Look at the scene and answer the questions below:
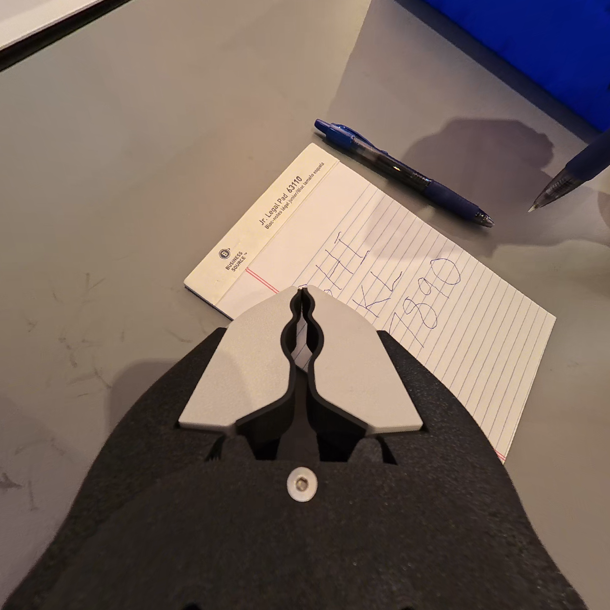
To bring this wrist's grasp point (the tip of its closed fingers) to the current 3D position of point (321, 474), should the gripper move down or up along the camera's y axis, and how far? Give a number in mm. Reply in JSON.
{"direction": "down", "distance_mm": 41}

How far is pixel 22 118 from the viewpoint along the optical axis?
149 mm

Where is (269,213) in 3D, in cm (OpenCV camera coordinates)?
(-2.2, -5.7, 15.9)

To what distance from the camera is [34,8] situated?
16.2 centimetres

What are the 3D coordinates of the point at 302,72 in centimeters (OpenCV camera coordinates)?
(-0.2, -17.5, 19.3)

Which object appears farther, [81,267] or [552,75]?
[552,75]

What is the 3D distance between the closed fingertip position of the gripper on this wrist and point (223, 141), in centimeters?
11.5

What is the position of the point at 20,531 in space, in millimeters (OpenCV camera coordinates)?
(-119, 95, 108)

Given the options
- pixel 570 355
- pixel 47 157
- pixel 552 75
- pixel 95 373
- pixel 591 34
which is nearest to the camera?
pixel 95 373

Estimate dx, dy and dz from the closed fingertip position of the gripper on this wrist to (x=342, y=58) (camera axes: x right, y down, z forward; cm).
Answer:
(3.1, -18.7, 5.8)

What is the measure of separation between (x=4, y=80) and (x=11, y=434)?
0.20 m

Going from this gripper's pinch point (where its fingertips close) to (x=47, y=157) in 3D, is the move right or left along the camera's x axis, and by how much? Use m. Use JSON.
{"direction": "left", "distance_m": 0.146}

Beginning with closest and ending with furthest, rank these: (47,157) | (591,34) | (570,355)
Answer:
(47,157)
(570,355)
(591,34)

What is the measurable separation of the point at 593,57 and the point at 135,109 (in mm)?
343

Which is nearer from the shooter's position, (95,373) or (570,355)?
(95,373)

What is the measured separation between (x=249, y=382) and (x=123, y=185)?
0.490ft

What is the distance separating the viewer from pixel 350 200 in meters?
0.17

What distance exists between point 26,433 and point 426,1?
428 mm

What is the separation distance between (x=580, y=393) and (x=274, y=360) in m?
0.21

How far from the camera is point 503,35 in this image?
0.22m

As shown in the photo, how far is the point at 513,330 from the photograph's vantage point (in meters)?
0.17

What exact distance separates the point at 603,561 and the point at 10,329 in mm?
337

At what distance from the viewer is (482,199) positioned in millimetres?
192

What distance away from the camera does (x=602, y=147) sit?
13.2 cm

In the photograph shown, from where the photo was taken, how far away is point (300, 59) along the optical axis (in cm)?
19.5

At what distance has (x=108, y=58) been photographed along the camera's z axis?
168 millimetres

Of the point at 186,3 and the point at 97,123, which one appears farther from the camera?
the point at 186,3
